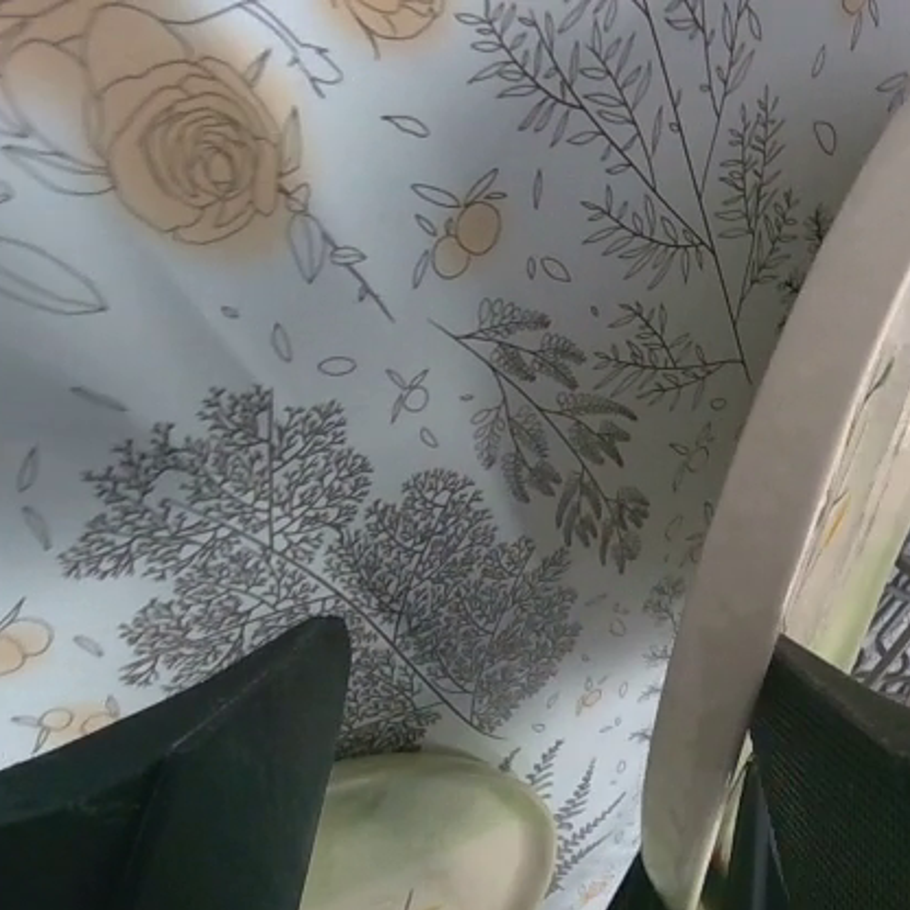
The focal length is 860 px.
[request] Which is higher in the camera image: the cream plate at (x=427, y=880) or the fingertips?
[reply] In the camera image, the fingertips appear higher than the cream plate at (x=427, y=880).
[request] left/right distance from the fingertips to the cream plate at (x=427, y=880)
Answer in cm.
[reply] 3.8 cm to the left to line up with the cream plate at (x=427, y=880).
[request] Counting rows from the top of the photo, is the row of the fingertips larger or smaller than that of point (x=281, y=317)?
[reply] The row number is larger for the fingertips.
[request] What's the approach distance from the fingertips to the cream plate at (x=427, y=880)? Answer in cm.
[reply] Estimated 1.2 cm.
